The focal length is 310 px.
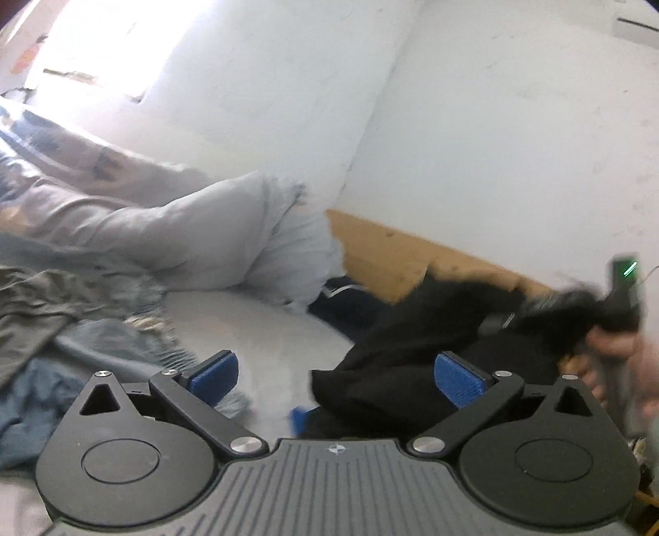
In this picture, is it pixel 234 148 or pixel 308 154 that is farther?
pixel 308 154

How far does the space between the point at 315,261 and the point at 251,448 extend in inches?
35.96

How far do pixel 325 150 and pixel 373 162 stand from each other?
0.26 meters

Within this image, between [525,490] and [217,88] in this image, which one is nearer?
[525,490]

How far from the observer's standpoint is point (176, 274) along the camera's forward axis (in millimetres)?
656

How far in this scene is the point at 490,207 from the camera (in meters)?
1.05

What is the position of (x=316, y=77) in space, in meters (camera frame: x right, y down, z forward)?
(-0.120, -1.040, 1.292)

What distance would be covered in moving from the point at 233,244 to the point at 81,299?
0.46m

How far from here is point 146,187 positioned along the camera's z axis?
70.1cm

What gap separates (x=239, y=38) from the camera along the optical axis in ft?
3.25

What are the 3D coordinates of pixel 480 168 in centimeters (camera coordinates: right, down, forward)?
(57.6, -47.4, 110.2)

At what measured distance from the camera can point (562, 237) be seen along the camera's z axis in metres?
0.84

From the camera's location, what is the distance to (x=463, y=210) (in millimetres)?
1135

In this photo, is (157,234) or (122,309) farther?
(157,234)

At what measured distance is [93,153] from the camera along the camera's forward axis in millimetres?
559

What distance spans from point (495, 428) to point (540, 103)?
4.614 feet

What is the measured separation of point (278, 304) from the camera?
978 millimetres

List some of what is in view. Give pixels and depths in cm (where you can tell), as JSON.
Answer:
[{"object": "white wall", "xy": [494, 124], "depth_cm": 106.8}, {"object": "light wooden headboard", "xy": [391, 248], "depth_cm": 128.6}, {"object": "crumpled black cloth garment", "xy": [412, 351]}, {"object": "pale grey rumpled pillow", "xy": [255, 243], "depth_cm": 87.6}, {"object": "grey bed sheet", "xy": [264, 330], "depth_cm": 72.2}]
